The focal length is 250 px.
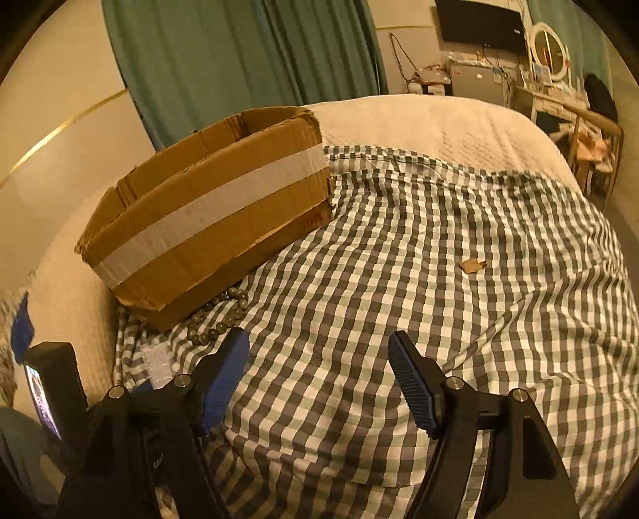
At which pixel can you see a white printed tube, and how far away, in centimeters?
[158, 365], 20.5 centimeters

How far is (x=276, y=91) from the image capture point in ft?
5.792

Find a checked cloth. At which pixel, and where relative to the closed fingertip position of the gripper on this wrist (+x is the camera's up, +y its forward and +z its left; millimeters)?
(399,260), offset (45, 120, -84)

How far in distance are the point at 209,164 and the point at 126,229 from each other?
93 millimetres

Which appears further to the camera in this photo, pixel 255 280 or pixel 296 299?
pixel 255 280

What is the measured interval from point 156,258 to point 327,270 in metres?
0.172

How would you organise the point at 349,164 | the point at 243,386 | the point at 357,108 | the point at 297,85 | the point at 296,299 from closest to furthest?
the point at 243,386 → the point at 296,299 → the point at 349,164 → the point at 357,108 → the point at 297,85

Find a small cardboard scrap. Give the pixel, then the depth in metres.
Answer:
(471, 266), 0.227 metres

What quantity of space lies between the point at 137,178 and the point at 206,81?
1369 mm

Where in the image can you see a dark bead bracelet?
[218, 319]

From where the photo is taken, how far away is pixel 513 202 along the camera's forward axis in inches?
9.59

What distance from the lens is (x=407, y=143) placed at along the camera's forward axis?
13.93 inches

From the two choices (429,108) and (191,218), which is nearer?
(191,218)

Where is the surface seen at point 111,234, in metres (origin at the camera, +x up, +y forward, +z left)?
(0.029, 0.153, 0.177)

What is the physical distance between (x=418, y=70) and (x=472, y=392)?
2.046 m

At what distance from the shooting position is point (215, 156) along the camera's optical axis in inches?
7.24

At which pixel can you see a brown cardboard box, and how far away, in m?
[208, 224], 0.210 m

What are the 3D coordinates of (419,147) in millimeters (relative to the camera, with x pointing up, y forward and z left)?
(198, 344, -164)

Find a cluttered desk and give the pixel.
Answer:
(551,100)

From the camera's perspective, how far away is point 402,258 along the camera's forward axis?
24.9cm

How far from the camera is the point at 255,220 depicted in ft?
0.787

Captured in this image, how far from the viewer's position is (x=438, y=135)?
34.7 cm

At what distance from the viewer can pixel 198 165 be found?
0.586 feet
